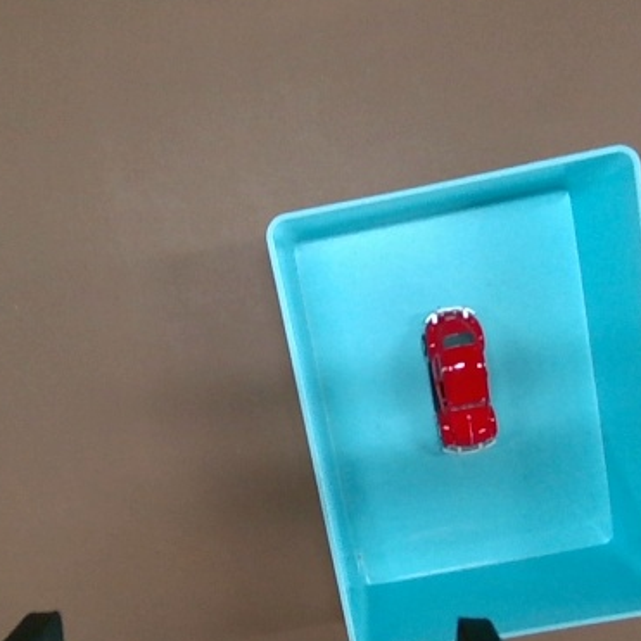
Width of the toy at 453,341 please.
approximately 4.4 centimeters
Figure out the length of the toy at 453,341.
approximately 11.3 centimeters
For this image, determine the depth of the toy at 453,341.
approximately 50.7 centimeters
